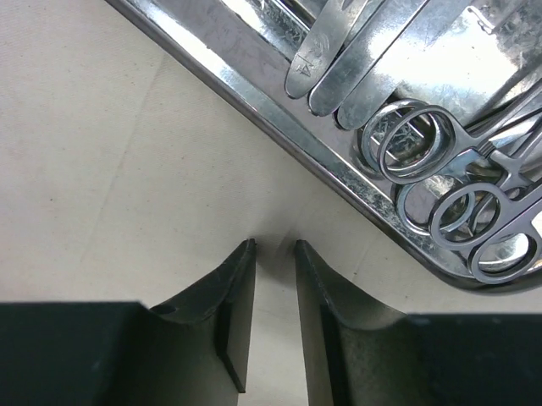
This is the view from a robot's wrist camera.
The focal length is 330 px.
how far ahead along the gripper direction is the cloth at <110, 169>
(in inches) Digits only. 0.8
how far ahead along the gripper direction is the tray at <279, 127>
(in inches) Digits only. 0.7
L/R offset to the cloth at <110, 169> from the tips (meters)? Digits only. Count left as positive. 0.069
